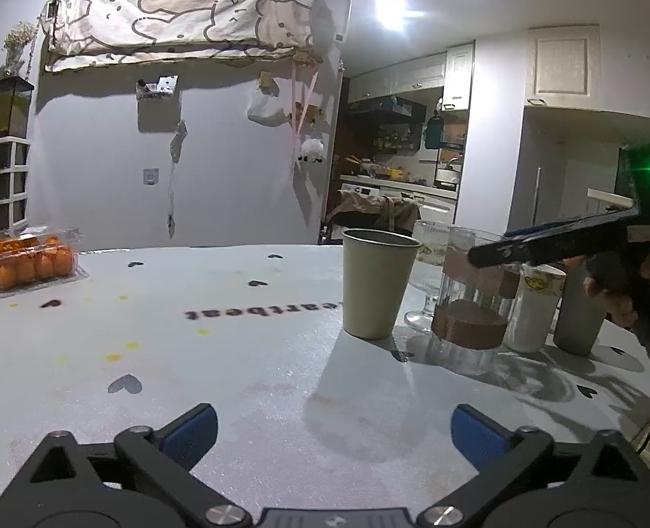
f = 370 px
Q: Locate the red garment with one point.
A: Not in view
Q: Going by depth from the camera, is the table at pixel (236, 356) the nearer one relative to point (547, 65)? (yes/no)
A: Yes
